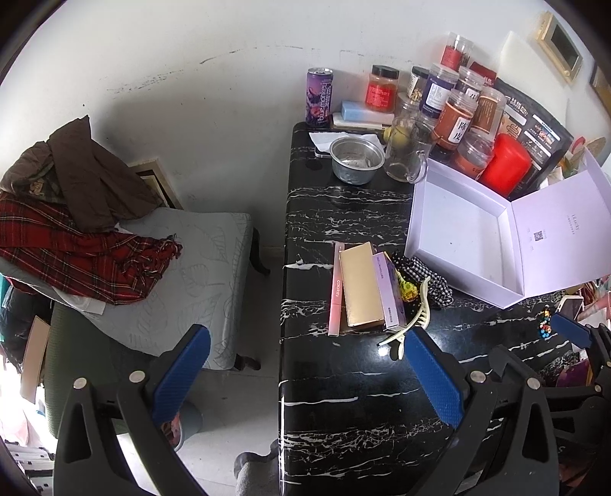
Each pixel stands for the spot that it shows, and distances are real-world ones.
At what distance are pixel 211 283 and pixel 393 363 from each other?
1.680 ft

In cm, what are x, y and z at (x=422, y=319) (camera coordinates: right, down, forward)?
(14.9, 7.8, 26.3)

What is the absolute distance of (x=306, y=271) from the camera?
0.327 metres

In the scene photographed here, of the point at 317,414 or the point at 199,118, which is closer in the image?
the point at 317,414

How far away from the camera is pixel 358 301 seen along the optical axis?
0.876ft

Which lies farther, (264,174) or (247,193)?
(247,193)

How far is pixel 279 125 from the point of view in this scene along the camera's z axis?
53.2 cm

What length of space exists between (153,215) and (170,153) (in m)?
0.217

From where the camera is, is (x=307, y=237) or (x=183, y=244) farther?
(x=183, y=244)

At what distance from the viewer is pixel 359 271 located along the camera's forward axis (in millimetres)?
280

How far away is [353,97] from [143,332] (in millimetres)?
815

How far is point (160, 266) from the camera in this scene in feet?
2.010

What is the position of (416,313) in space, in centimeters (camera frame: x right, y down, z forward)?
(14.8, 7.3, 28.2)

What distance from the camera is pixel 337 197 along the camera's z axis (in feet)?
1.282

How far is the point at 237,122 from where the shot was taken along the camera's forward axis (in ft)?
1.697

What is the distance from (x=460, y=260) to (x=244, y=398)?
3.125ft

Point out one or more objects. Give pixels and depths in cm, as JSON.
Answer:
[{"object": "slim pink carton", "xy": [335, 292], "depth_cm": 30.0}, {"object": "gold carton", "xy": [360, 284], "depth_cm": 27.2}]

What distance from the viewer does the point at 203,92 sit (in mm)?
425
